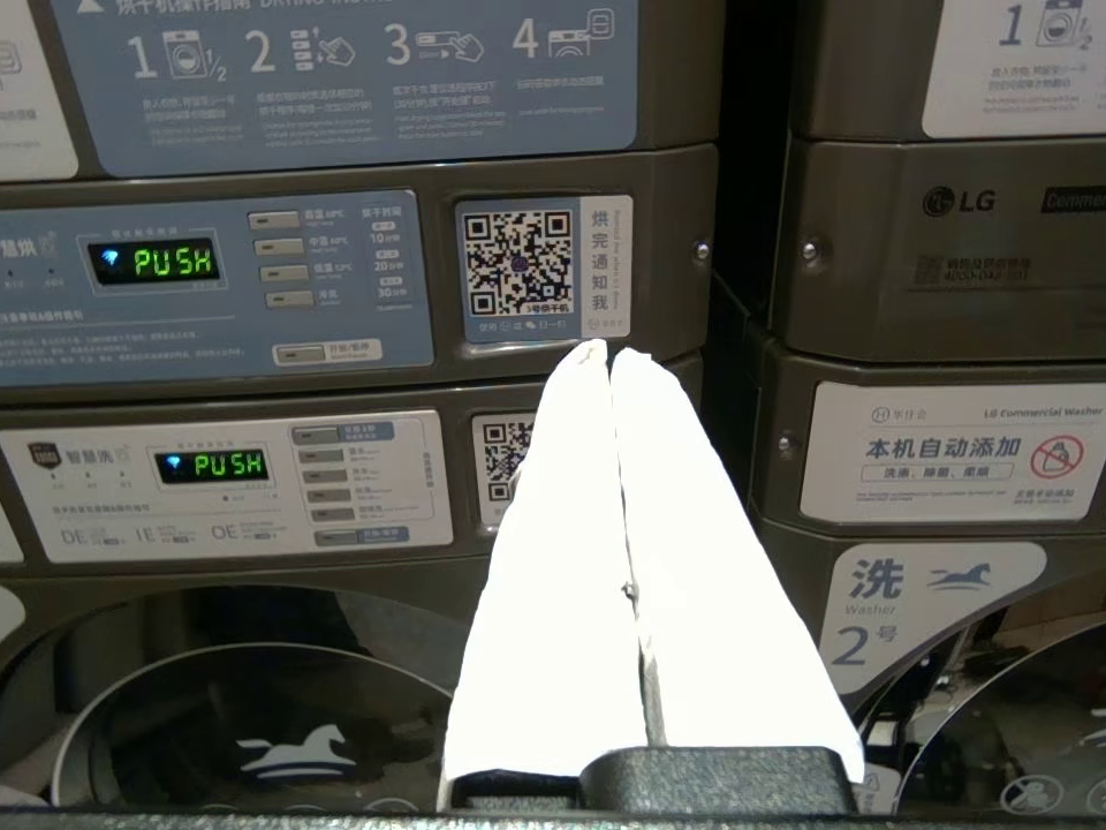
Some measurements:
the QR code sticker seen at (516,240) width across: 2.4 in
